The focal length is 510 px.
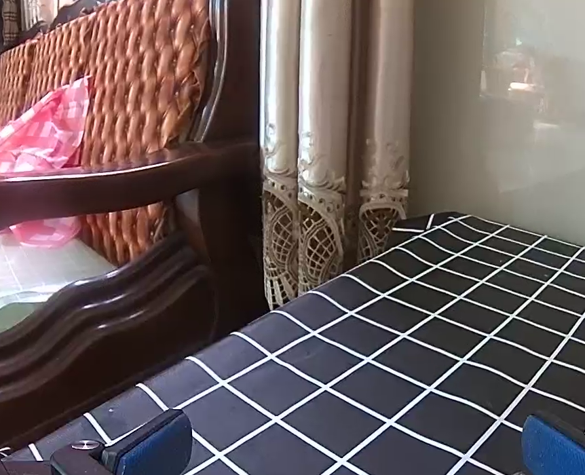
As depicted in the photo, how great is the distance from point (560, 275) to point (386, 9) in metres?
0.331

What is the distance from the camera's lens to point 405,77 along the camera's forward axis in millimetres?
541

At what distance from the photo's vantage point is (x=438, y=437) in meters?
0.228

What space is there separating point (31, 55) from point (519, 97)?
4.506 feet

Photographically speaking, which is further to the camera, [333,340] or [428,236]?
[428,236]

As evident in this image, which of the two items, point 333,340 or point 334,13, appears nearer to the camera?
point 333,340

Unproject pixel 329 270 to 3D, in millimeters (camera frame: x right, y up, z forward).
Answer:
(42, -37, 576)

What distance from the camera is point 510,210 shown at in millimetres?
545

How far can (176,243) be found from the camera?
0.688 metres

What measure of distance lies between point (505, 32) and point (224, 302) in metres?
0.502

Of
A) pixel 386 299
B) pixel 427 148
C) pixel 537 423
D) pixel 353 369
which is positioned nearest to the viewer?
pixel 537 423

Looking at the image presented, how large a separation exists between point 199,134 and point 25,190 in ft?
0.899

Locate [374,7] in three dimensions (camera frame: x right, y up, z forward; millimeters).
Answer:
(82, 253, 509)

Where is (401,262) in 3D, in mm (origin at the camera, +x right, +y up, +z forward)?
(94, -21, 432)

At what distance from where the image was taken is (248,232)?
0.679 metres

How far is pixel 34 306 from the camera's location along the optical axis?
22.20 inches

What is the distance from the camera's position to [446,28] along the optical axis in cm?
55.4

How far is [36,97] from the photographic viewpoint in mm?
1212

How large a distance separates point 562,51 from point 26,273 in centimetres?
73.3

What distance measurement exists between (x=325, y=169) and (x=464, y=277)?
0.207m

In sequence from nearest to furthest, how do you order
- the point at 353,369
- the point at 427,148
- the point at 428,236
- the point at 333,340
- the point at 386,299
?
the point at 353,369 < the point at 333,340 < the point at 386,299 < the point at 428,236 < the point at 427,148

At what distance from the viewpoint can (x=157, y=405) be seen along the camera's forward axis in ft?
0.851

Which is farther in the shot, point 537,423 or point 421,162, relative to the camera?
point 421,162
